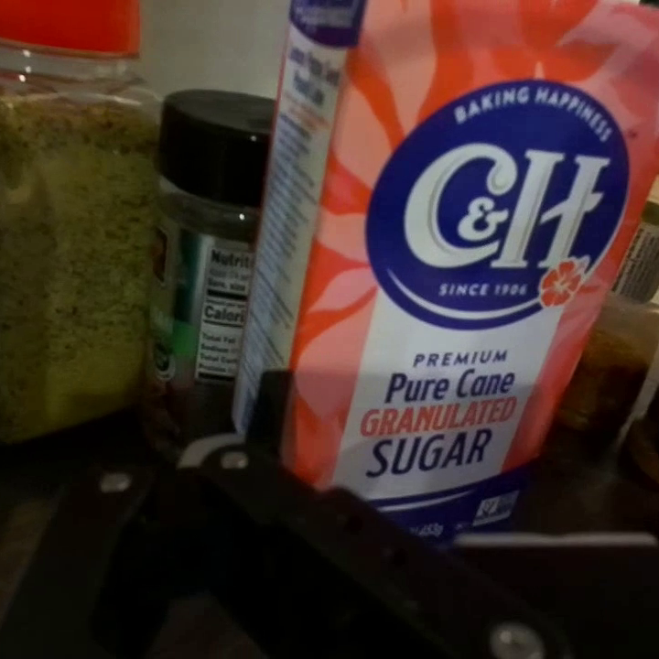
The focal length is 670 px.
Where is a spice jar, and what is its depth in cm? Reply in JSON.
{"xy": [218, 122], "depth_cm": 17.9}
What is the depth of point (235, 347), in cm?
20.7
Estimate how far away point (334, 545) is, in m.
0.087
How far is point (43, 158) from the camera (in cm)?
18.1
